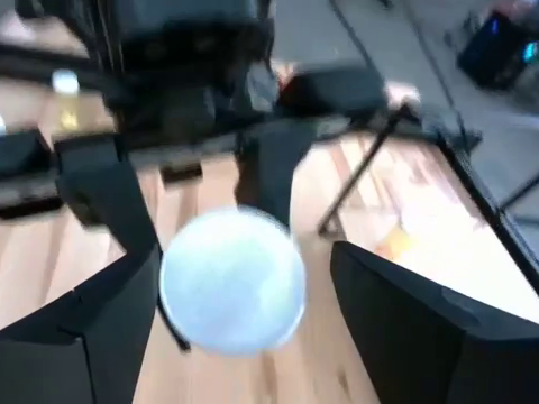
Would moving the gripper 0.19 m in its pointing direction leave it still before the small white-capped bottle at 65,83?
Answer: yes
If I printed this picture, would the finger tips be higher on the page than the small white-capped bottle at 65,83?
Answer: no
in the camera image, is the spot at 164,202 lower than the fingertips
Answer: no
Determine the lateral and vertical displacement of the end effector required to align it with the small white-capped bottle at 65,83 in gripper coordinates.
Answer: 18.7 cm left / 3.3 cm up
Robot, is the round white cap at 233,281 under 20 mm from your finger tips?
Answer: yes
